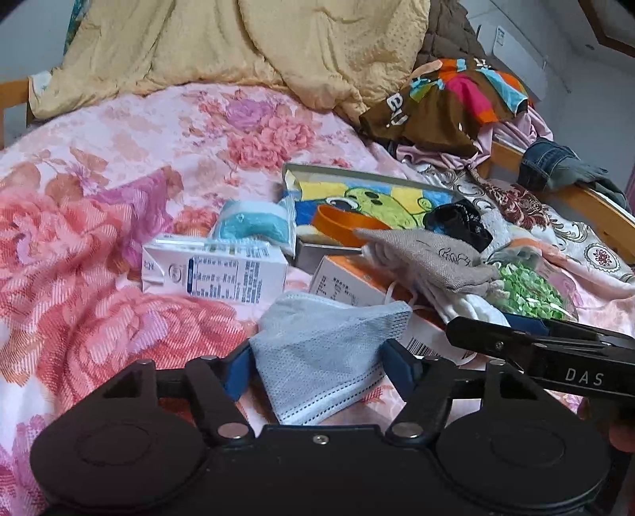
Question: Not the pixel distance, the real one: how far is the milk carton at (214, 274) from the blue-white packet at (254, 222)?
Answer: About 7.3cm

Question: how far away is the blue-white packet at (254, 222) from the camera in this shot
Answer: About 26.3cm

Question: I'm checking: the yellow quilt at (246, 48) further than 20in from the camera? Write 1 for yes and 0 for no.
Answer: 1

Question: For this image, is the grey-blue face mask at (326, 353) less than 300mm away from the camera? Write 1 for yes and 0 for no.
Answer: 1

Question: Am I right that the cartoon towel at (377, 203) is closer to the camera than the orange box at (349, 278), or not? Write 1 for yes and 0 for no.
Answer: 0

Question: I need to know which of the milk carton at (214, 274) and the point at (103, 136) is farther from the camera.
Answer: The point at (103, 136)

